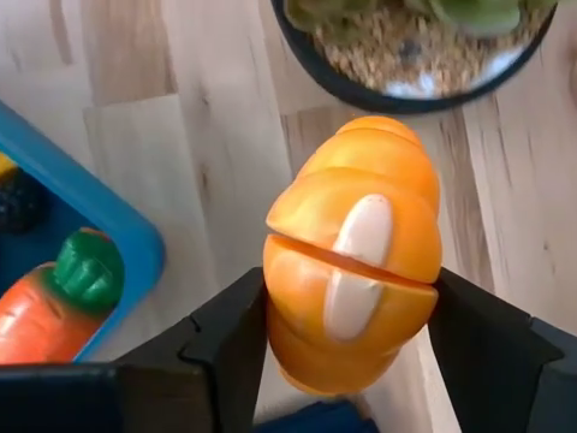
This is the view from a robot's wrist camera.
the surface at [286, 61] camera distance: 18.5 cm
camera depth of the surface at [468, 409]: 7.9 cm
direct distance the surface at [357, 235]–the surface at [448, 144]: 13.1 cm
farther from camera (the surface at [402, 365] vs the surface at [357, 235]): The surface at [402, 365]
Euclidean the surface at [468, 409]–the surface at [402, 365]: 11.1 cm
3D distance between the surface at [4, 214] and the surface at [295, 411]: 15.3 cm
